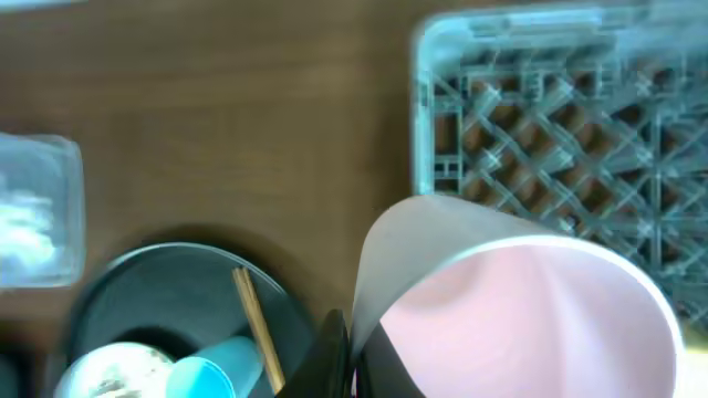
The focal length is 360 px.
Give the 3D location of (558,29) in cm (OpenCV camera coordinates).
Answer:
(17.7, -14.4, 30.4)

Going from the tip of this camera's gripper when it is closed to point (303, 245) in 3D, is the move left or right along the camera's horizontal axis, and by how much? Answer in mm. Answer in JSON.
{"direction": "left", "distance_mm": 53}

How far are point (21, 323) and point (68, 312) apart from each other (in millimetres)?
69

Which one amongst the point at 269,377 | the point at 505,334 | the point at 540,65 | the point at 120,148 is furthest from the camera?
the point at 120,148

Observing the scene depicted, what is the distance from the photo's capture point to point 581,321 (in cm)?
11.5

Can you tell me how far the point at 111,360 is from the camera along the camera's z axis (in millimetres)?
429

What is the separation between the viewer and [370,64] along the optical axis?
1.321ft

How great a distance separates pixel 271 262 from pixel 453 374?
1.004 feet

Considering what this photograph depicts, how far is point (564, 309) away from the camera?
0.119m

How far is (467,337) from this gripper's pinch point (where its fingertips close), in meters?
0.065

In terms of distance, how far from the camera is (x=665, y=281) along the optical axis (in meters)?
0.334

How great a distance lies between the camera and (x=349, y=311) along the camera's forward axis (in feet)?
1.302

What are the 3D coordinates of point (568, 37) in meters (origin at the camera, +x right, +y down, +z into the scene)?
(0.193, -0.143, 0.316)

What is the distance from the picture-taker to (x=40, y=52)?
470 millimetres

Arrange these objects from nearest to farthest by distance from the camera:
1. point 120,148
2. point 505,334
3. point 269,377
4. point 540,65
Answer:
point 505,334, point 540,65, point 269,377, point 120,148

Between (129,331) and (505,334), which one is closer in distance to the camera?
(505,334)

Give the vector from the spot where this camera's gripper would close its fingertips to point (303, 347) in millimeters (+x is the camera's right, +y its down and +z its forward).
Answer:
(-52, 131, 302)

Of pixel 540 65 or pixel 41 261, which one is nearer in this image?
pixel 540 65

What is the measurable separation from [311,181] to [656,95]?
1.157 ft

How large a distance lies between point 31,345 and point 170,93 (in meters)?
0.369

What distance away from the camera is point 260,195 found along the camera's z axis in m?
0.417

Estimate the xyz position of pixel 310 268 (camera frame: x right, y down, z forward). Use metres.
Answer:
(-0.046, 0.079, 0.405)

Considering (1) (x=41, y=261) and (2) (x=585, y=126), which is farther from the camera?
(1) (x=41, y=261)

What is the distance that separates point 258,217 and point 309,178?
0.246 ft

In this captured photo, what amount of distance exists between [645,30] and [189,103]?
0.468 meters

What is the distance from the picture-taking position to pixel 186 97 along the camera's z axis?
1.430 feet

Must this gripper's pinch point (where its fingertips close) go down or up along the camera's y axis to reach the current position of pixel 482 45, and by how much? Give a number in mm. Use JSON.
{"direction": "up", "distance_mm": 173}
